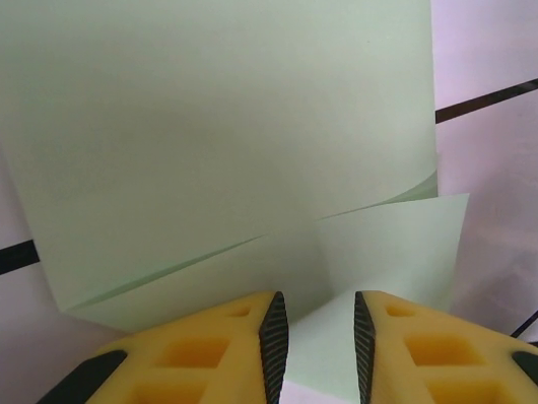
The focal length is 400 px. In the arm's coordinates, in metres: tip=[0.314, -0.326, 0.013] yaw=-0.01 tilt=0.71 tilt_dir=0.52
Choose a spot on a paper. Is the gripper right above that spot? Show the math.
Paper: pixel (212, 99)
Spot straight below the gripper: (302, 299)
Error right in the image ≈ -0.021 m
Error up in the image ≈ 0.048 m
Image right, in the arm's axes = (cos(yaw), sin(yaw)) = (cos(-0.01), sin(-0.01)) = (1.000, -0.010)
Image up, in the arm's axes = (-sin(yaw), cos(yaw)) = (0.010, 1.000)
Move = error right × image right + error up × image up = -0.021 × (1.000, -0.010) + 0.048 × (0.010, 1.000) = (-0.021, 0.048) m
Goal = tip + move = (0.314, -0.326) + (-0.021, 0.048) = (0.293, -0.278) m
Distance to move = √((-0.021)² + 0.048²) = 0.052 m
Lined up (within 0.02 m)? 0.052 ≥ 0.02, so no
